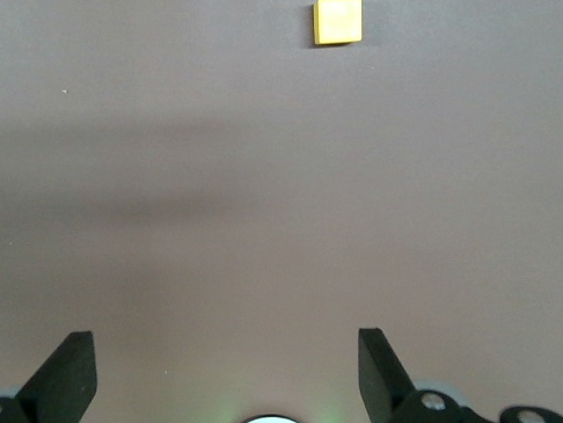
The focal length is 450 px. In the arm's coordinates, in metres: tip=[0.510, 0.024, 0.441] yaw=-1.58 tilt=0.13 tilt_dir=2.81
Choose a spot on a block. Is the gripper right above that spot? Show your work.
Block: pixel (337, 15)
Going straight down, the gripper lands at: (259, 137)
Gap right in the picture ≈ 0.094 m
Gap up in the picture ≈ 0.150 m
Picture right, in the arm's axes = (cos(yaw), sin(yaw)) = (cos(-1.58), sin(-1.58)) = (-0.009, -1.000)
Picture up, in the arm's axes = (-sin(yaw), cos(yaw)) = (1.000, -0.009)
Move = gap right * picture right + gap up * picture up = 0.094 * (-0.009, -1.000) + 0.150 * (1.000, -0.009) = (0.149, -0.095) m
Target = tip + move = (0.510, 0.024) + (0.149, -0.095) = (0.659, -0.071) m
Distance to move = sqrt(0.149^2 + (-0.095)^2) = 0.177 m
Lined up (within 0.02 m)? 0.177 >= 0.02, so no
